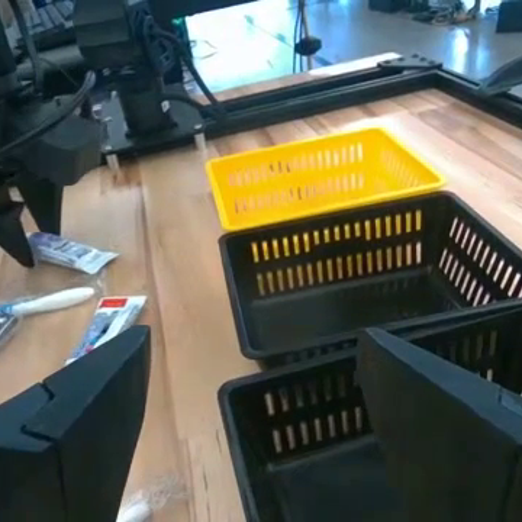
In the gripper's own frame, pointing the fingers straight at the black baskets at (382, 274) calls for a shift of 10.1 cm right and 6.5 cm down.
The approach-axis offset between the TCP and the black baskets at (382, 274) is 20.5 cm.
